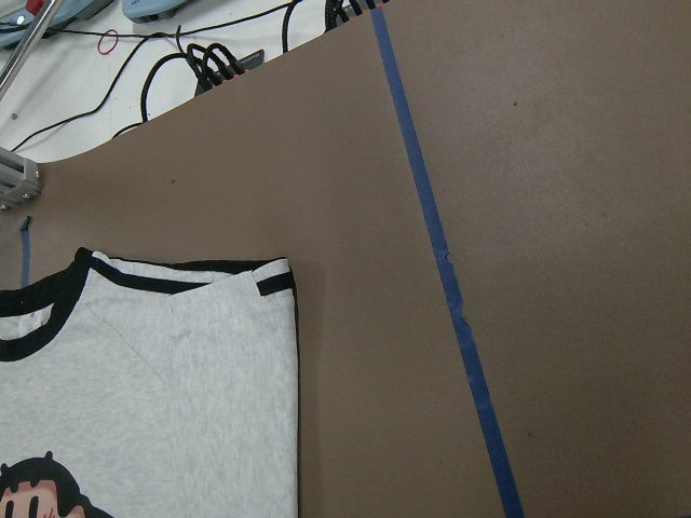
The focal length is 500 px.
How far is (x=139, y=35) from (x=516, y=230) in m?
0.629

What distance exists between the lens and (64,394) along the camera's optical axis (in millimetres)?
430

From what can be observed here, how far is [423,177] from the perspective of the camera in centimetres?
35.9

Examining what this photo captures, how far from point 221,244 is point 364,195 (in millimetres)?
128

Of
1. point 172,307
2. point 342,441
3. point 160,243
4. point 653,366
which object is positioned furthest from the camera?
point 160,243

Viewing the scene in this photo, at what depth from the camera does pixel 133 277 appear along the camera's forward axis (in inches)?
17.00

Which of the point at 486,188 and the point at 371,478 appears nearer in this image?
the point at 371,478

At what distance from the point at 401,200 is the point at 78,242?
321 millimetres

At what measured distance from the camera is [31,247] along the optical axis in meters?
0.502

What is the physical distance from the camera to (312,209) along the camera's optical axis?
38.8cm

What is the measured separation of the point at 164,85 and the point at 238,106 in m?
0.262

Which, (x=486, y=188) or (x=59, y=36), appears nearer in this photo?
(x=486, y=188)

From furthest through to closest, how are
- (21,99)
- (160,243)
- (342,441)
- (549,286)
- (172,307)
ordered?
(21,99), (160,243), (172,307), (342,441), (549,286)

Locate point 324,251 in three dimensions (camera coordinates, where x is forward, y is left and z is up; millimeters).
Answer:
(375, 17, 4)

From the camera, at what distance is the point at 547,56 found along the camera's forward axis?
34.8 cm

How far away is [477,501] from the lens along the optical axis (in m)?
0.288

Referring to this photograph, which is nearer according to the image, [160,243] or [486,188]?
[486,188]

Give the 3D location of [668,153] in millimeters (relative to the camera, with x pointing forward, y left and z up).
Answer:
(301, -194, 63)

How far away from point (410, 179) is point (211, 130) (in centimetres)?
20.1

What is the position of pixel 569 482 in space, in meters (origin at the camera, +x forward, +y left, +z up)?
(0.273, -0.122, -0.124)

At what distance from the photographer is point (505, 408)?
29.6 cm

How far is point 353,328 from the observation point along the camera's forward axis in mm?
348

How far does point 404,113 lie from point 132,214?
0.869 feet
